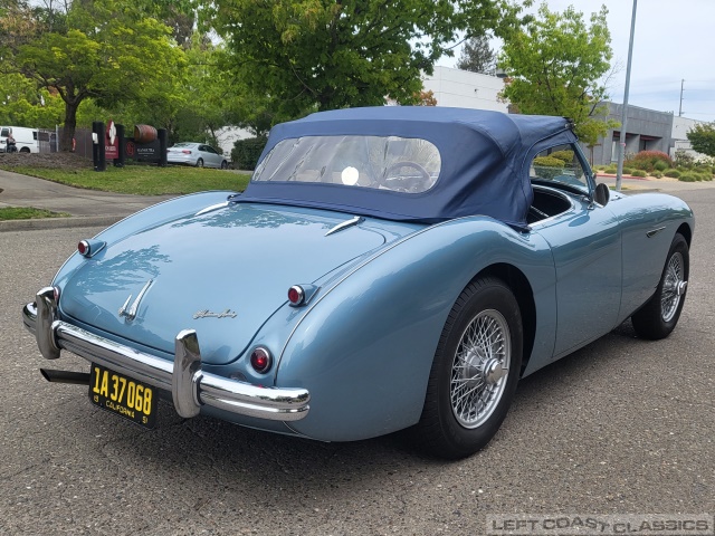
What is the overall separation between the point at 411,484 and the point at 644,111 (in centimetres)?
6601

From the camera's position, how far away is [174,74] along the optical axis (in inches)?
980

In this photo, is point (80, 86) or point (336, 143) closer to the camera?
point (336, 143)

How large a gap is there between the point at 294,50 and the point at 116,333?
13478 millimetres

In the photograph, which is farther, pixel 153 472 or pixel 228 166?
pixel 228 166

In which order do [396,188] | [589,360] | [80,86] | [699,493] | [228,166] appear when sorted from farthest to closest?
[228,166], [80,86], [589,360], [396,188], [699,493]

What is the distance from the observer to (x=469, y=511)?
243cm

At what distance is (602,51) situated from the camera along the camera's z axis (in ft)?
83.7

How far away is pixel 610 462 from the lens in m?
2.85

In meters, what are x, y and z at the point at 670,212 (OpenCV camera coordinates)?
(2.05, -0.36, 4.47)

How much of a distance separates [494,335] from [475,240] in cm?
47

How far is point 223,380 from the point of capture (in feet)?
7.52

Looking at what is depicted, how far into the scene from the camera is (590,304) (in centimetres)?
358

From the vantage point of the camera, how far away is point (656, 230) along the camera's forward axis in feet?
14.0

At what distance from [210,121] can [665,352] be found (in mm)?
33015

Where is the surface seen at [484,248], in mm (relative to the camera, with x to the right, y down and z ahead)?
(514, -79, 2764)

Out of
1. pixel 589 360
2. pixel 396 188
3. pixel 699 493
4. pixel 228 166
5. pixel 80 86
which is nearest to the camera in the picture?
pixel 699 493

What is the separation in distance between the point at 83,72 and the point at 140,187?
639cm

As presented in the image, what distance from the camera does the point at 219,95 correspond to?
20.4 metres

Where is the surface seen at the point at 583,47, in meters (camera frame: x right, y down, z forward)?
(8.21, -8.00, 24.72)

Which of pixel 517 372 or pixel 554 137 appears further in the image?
pixel 554 137

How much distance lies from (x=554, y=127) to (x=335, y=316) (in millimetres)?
2060

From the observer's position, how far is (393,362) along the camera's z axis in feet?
7.93
